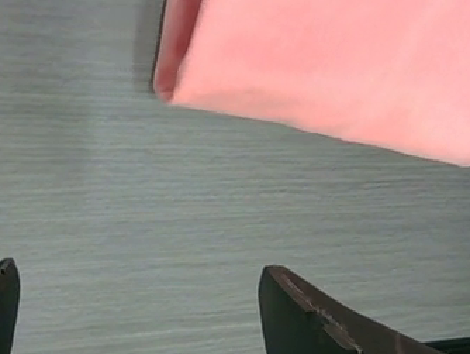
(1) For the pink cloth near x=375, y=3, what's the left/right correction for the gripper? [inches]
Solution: right: 4.7
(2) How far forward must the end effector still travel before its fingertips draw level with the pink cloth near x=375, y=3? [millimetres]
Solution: 184
